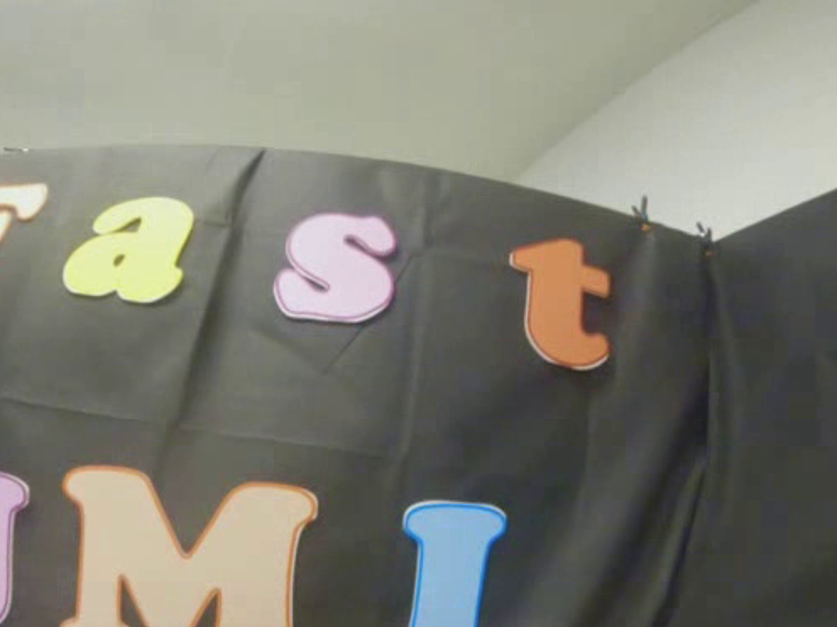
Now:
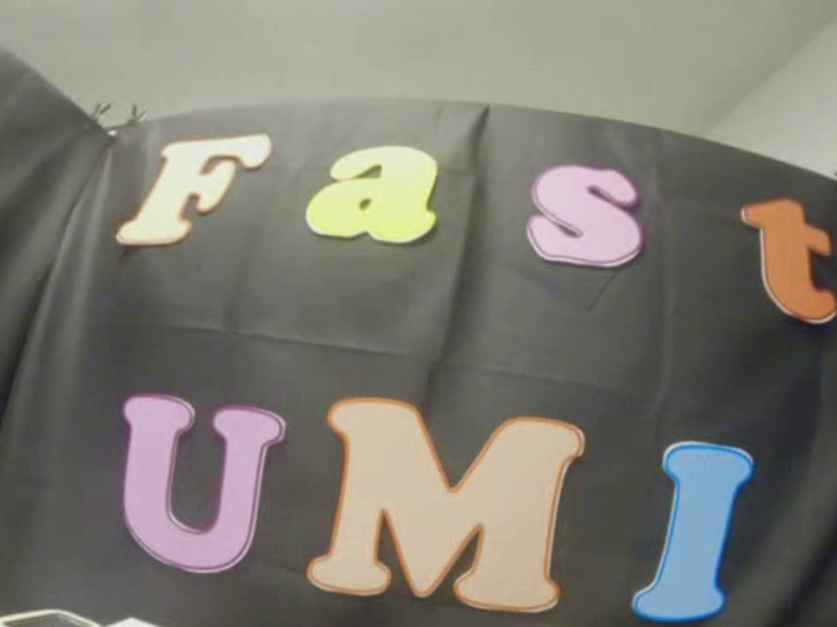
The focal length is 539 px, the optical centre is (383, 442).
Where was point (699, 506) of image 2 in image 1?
[447, 564]
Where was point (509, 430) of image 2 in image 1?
[240, 495]
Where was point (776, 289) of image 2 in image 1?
[539, 337]
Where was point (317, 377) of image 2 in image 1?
[59, 442]
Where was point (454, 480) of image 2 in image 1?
[186, 546]
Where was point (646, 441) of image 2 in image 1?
[386, 502]
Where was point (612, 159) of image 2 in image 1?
[378, 205]
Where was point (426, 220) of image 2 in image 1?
[174, 278]
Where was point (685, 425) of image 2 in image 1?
[430, 482]
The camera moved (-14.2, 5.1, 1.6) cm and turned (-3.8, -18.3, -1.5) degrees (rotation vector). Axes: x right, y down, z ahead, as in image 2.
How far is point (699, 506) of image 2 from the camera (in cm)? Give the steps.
Same point in image 1: (447, 564)
Lens distortion: too large to triangulate
Depth by eye ~ 71.1 cm
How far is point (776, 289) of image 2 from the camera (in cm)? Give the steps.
Same point in image 1: (539, 337)
Lens distortion: too large to triangulate
Depth by eye ~ 71.2 cm
